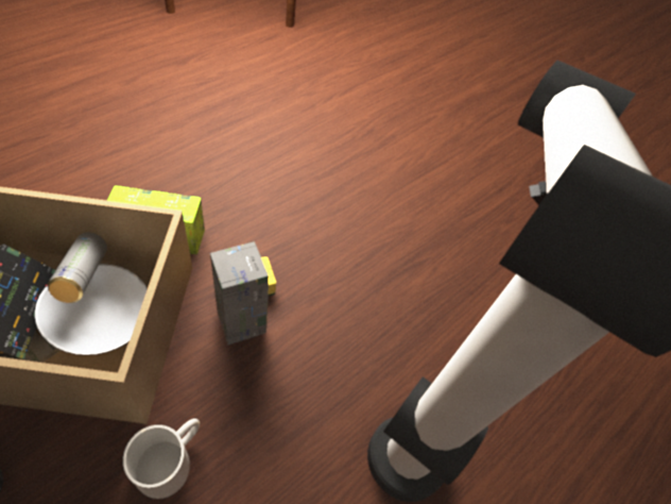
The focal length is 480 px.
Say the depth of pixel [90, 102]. About 1174 mm from the camera.
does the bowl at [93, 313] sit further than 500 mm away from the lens Yes
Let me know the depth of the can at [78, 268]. Its depth is about 734 mm.
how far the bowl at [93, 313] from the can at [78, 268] Around 103 mm, point to point.
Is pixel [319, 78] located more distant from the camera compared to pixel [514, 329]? Yes
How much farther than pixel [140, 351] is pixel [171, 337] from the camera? Close to 165 mm.
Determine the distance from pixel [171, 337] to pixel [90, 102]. About 718 mm.
